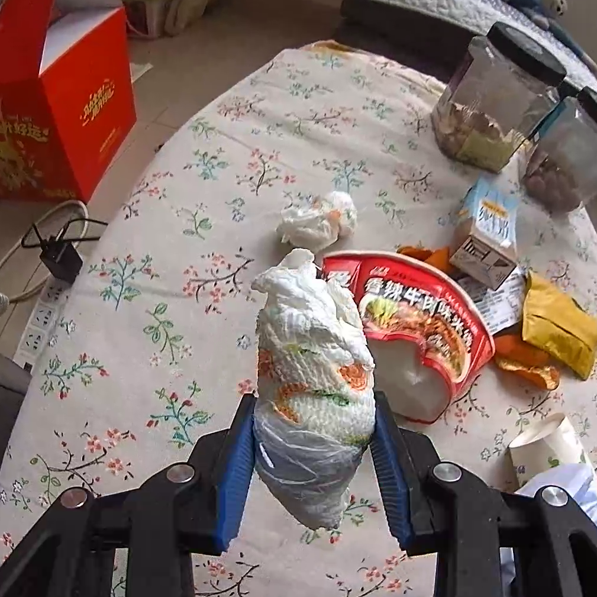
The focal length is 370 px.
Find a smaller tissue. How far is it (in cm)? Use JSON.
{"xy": [316, 226], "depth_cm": 25.4}
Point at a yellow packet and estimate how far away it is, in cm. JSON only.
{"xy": [556, 325], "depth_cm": 27.6}
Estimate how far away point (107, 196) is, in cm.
55.9
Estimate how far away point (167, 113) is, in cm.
66.9
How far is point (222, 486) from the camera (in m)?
0.07
